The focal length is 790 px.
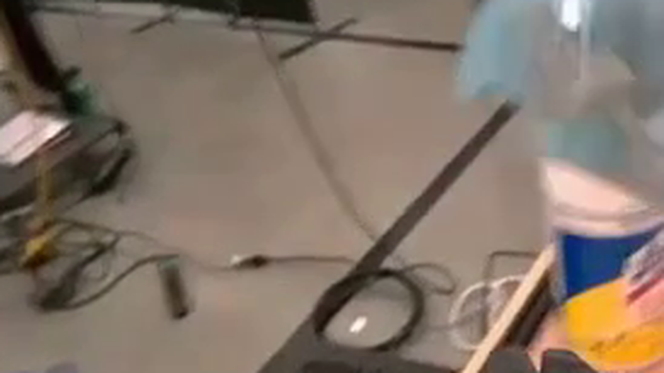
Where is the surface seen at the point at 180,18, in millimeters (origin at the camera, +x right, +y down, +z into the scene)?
(-721, -827, 4177)

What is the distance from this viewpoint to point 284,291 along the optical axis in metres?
2.197

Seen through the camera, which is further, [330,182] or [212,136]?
[212,136]

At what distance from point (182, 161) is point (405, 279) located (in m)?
1.194

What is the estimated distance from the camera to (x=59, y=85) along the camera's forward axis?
3.139 meters

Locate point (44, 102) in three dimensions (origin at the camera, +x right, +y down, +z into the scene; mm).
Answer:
(-1044, -302, 3197)

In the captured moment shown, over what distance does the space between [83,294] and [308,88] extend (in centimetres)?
122.8

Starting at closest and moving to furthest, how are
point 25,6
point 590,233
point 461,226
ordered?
point 590,233
point 461,226
point 25,6

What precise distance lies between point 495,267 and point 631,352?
1.410 m

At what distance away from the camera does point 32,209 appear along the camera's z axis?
2789mm

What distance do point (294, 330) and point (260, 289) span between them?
0.713ft

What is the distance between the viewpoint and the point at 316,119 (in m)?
2.981

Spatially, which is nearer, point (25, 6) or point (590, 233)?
point (590, 233)

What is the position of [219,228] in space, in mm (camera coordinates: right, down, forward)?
(-335, 136, 2537)

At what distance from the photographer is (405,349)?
1.874 metres

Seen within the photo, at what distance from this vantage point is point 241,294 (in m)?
2.240

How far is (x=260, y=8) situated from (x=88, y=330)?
1.989 metres

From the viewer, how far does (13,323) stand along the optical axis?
2.397 meters

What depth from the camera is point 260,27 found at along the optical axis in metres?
3.874

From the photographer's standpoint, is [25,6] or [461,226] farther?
[25,6]

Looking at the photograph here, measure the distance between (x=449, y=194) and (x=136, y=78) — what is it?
1.845 meters

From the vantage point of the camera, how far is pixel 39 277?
2554 millimetres

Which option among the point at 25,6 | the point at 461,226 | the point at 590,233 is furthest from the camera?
the point at 25,6
